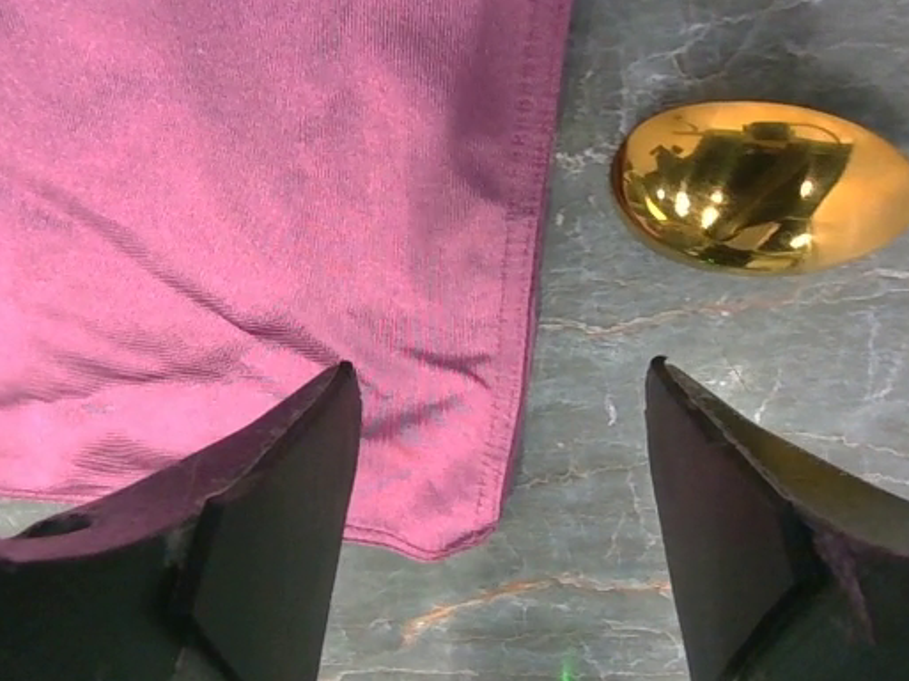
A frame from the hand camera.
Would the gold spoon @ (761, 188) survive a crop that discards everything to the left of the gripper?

yes

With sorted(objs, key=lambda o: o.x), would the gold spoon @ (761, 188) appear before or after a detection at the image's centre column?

after

